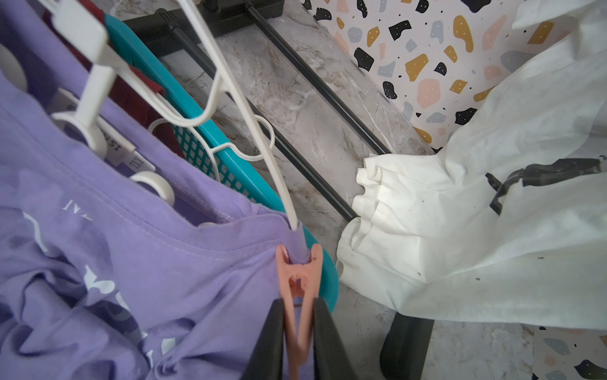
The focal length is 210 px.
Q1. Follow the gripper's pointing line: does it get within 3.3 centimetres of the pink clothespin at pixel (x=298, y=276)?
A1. yes

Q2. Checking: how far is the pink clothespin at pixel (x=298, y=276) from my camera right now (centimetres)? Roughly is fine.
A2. 9 centimetres

